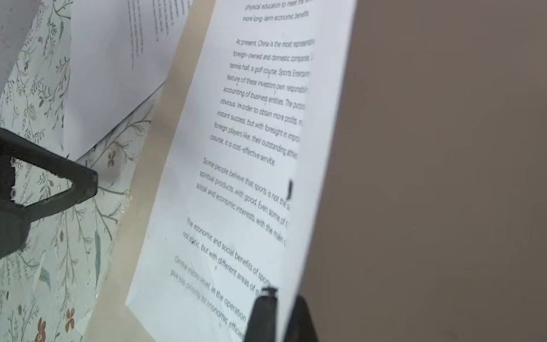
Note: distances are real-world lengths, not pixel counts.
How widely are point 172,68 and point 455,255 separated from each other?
0.194m

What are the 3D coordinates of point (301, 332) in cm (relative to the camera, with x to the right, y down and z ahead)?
(0.6, 2.9, 8.5)

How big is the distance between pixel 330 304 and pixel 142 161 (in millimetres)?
157

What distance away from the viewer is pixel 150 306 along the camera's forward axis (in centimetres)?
22.8

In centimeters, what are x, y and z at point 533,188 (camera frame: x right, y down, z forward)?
(7.5, 0.4, 11.3)

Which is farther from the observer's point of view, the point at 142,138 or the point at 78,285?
the point at 78,285

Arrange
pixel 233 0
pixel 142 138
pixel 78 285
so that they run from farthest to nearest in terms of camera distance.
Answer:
pixel 78 285 → pixel 142 138 → pixel 233 0

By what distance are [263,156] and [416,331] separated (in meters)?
0.090

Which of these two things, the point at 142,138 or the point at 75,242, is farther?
the point at 75,242

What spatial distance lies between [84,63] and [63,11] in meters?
0.125

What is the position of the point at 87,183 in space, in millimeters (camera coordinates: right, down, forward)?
(-121, 6, 264)

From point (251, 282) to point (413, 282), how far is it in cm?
7.4

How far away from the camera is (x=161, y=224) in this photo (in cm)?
23.2

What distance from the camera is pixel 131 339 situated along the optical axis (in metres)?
0.236

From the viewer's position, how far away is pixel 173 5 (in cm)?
26.7

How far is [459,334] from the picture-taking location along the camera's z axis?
0.123 metres

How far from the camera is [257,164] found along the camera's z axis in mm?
186

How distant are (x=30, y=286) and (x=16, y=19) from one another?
0.402 meters

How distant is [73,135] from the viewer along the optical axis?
0.338m

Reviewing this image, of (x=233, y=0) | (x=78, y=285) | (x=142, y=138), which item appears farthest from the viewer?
(x=78, y=285)

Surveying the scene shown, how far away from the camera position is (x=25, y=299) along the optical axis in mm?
350

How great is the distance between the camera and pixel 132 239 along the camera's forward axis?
0.251 meters
